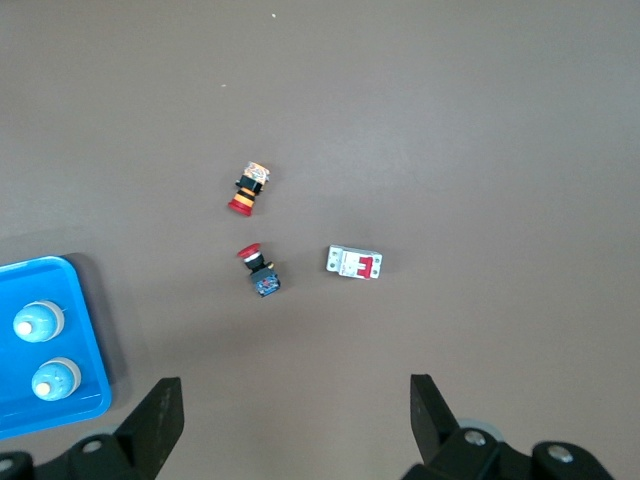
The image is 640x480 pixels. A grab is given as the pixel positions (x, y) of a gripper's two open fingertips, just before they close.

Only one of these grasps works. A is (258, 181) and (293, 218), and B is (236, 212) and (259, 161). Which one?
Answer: B

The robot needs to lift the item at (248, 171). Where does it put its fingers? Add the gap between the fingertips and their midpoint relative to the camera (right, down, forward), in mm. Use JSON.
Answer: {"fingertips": [[232, 180], [266, 196]], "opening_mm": 57, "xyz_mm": [-111, -81, 591]}

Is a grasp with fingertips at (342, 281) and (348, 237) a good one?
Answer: Yes

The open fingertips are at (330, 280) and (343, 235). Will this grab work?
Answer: Yes

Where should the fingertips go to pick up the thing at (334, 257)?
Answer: [[345, 279], [353, 241]]

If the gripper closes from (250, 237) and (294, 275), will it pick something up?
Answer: No

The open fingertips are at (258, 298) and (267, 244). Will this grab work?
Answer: Yes

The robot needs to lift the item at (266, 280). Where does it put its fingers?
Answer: [[245, 275], [278, 260]]

